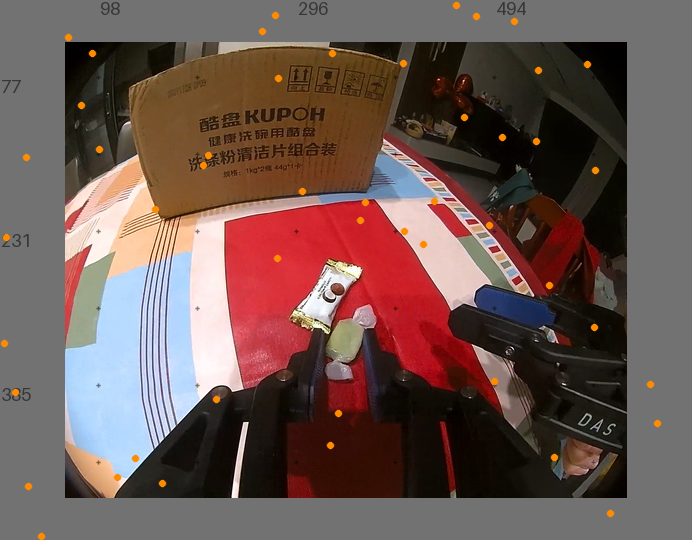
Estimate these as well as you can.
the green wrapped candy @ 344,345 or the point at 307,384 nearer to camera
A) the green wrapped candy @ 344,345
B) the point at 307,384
B
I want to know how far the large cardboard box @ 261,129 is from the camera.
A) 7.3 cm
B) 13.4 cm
B
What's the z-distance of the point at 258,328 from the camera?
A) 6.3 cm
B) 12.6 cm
B
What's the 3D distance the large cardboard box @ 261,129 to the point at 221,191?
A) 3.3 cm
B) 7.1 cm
B
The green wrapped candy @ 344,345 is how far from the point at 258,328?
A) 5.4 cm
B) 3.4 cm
A
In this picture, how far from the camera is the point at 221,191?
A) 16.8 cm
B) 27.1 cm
A
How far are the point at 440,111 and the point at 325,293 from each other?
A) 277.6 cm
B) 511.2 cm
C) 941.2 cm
A
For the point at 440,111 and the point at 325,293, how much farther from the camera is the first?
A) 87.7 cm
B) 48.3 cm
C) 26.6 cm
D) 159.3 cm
D
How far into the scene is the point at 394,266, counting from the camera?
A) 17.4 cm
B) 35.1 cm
A
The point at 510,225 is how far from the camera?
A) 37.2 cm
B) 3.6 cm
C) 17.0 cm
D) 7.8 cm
A
